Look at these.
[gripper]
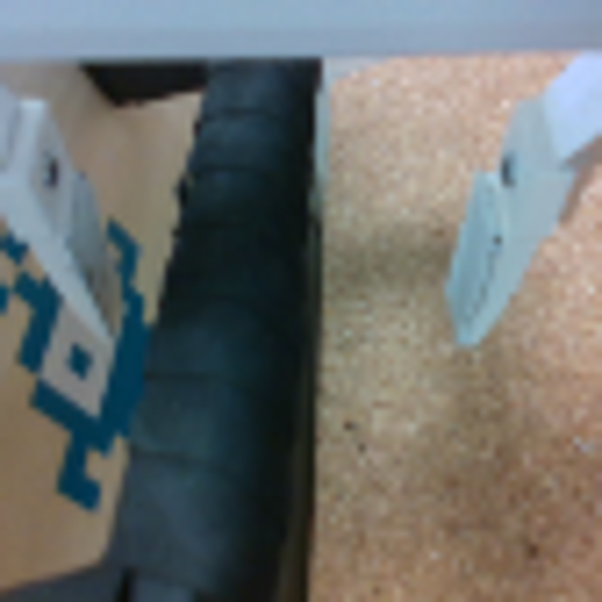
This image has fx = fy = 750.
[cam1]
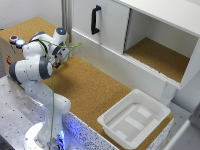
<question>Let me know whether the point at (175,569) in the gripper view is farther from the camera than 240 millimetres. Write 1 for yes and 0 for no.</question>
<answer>0</answer>
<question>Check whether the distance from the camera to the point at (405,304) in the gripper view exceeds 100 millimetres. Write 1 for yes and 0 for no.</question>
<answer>1</answer>
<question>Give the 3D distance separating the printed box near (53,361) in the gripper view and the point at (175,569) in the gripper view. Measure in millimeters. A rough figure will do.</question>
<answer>103 millimetres.</answer>
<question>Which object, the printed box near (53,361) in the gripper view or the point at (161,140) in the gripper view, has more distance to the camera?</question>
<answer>The point at (161,140) in the gripper view.</answer>
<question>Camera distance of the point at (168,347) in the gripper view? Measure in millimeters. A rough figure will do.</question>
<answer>147 millimetres.</answer>
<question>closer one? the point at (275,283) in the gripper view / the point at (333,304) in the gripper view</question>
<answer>The point at (275,283) in the gripper view.</answer>
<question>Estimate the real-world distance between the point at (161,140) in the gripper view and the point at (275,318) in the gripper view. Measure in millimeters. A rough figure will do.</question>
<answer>153 millimetres.</answer>
